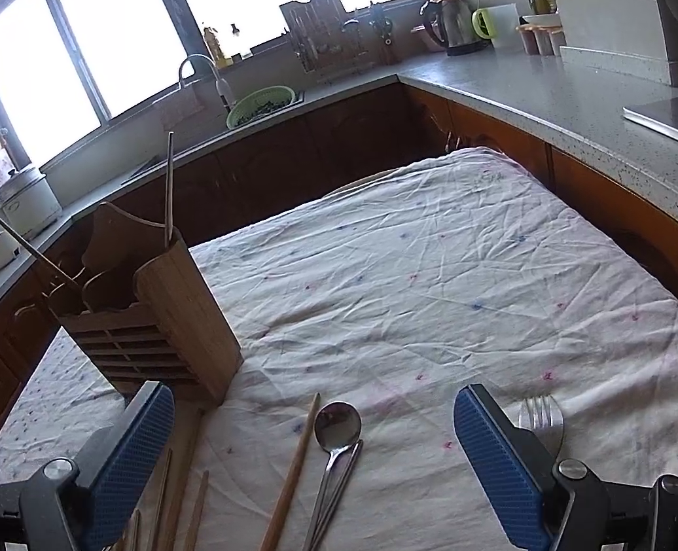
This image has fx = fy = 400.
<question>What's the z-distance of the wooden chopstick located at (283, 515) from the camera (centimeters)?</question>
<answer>22.2</answer>
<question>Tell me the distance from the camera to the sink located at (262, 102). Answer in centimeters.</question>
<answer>160.0</answer>
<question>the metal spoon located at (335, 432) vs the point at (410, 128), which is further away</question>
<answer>point at (410, 128)</answer>
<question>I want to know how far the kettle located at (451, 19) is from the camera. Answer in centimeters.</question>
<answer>121.5</answer>
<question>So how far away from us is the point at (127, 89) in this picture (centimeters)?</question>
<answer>186.0</answer>
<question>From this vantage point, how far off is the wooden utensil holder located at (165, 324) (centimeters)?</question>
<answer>28.6</answer>
